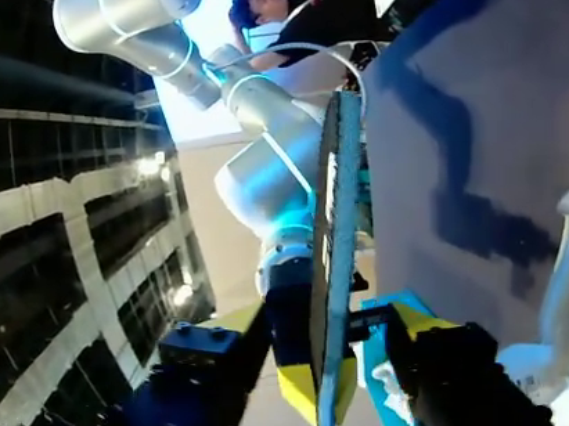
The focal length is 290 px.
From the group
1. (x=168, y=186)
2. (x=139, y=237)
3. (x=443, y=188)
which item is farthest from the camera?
(x=168, y=186)

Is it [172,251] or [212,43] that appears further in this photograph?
[172,251]

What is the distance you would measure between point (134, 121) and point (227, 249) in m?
4.513

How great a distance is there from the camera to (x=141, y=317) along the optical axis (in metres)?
5.072

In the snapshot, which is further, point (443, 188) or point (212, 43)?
point (212, 43)

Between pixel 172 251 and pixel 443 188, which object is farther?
pixel 172 251

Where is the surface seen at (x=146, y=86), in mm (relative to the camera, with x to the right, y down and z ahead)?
(-3201, -2711, 5601)

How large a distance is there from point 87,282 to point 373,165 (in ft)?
15.590

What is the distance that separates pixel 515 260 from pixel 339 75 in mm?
1858

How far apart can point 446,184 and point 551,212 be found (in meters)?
0.249

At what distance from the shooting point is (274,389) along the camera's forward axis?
215.6 cm

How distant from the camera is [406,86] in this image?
0.563m

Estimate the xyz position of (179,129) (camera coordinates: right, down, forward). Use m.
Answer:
(-0.745, -0.561, 1.888)

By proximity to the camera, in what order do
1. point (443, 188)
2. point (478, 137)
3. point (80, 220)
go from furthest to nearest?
point (80, 220), point (443, 188), point (478, 137)

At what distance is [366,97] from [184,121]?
4.553 feet

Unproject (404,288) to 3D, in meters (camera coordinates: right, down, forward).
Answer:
(0.325, 0.214, 0.742)

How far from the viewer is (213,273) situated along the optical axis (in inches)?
103.73

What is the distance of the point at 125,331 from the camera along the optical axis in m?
4.454

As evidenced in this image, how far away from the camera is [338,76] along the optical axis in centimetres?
185.9

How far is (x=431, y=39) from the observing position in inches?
16.38

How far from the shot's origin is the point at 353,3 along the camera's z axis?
1033 mm

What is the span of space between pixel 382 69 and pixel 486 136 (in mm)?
448

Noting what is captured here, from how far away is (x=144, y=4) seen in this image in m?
0.219
